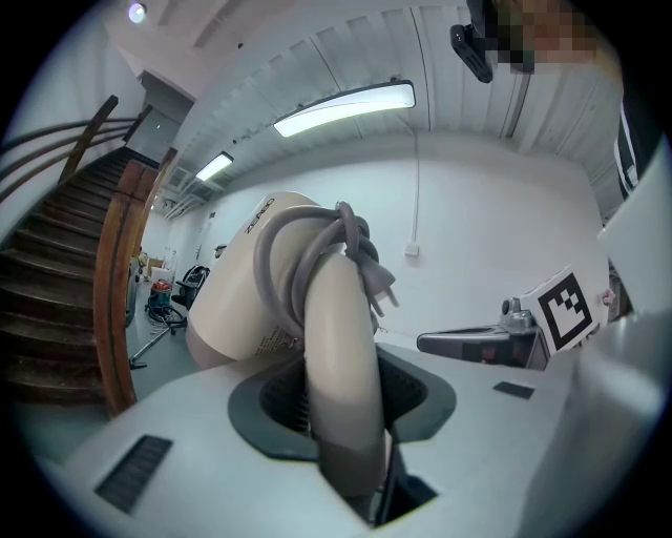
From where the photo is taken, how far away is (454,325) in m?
0.835

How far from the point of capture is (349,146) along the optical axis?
146.5 centimetres

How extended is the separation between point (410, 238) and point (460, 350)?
1054 mm

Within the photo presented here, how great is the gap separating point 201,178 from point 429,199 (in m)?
3.212

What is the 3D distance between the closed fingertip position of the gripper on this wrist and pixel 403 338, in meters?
0.969

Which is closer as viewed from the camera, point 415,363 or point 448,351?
point 415,363

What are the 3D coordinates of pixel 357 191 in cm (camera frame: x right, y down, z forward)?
(17.4, -65.9, 131.0)

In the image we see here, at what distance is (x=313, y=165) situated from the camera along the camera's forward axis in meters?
1.618

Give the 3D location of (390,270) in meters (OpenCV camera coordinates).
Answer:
(0.368, 0.028, 1.081)

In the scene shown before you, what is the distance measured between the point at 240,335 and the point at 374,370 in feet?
0.267

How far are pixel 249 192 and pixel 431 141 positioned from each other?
2.395 metres

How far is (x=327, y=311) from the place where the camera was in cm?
8.1

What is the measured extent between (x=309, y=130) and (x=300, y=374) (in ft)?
6.878

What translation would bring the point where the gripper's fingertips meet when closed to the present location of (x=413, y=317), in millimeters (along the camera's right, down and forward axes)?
(487, 283, 847)

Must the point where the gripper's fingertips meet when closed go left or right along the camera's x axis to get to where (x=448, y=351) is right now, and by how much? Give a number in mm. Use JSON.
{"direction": "right", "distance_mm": 110}

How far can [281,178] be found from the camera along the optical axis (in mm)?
1809

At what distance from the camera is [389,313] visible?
1.028 m

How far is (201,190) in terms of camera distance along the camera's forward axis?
8.681 feet

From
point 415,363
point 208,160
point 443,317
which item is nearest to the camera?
point 415,363

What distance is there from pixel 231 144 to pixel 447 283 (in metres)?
2.902

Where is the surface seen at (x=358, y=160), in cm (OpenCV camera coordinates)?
(20.4, -104.4, 137.7)

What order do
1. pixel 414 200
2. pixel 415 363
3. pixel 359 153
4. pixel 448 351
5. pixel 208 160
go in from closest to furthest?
1. pixel 415 363
2. pixel 448 351
3. pixel 414 200
4. pixel 359 153
5. pixel 208 160

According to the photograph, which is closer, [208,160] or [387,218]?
[387,218]

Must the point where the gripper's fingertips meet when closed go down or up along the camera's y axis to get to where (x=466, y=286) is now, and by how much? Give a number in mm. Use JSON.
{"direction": "down", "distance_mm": 73}

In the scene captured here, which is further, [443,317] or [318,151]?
[318,151]

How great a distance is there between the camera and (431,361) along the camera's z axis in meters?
0.066

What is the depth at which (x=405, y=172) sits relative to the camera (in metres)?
1.157
